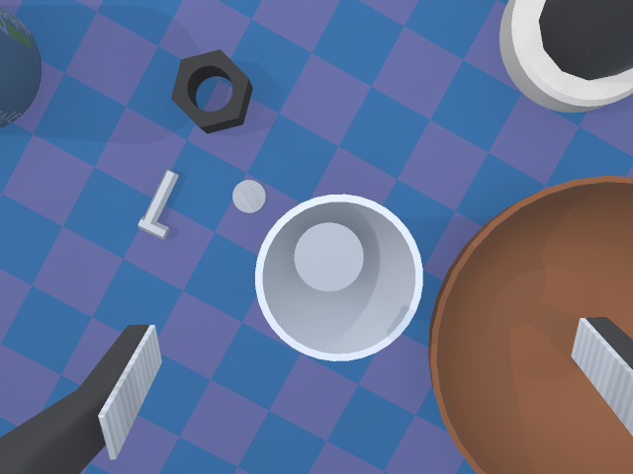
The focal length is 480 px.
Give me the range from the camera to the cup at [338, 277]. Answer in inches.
11.3 in
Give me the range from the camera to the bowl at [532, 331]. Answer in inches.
11.4 in
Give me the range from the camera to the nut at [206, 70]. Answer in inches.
10.6 in
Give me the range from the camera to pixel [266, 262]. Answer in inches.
7.7 in
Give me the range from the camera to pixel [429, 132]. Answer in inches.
11.3 in
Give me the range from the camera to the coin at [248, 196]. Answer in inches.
11.2 in
